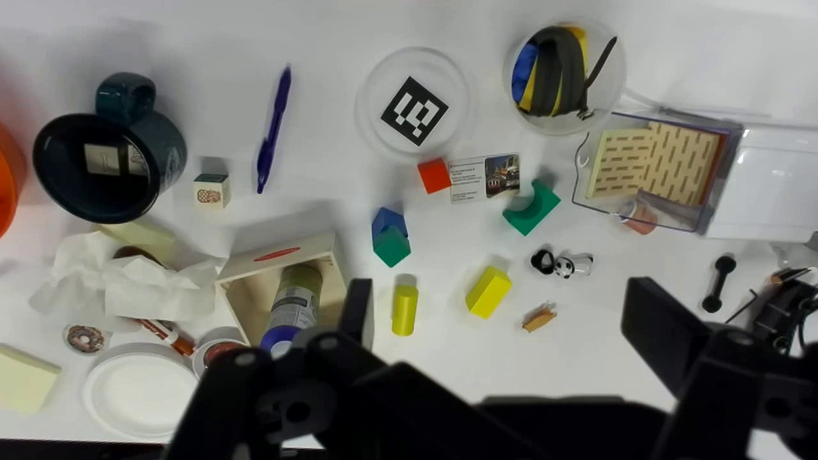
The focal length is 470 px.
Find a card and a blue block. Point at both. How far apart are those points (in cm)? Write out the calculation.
Card: at (487, 174), depth ~ 55.5 cm
Blue block: at (387, 218), depth ~ 53.2 cm
Offset in the image plane ~ 12.8 cm
Depth offset = 55.5 - 53.2 = 2.3 cm
Straight-line distance = sqrt(offset in the image plane**2 + depth offset**2) = sqrt(12.8**2 + 2.3**2) = 13.0 cm
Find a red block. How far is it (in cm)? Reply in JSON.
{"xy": [432, 170], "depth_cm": 51.7}
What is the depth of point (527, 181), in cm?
56.4
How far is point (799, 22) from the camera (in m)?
0.521
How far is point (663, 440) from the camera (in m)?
0.075
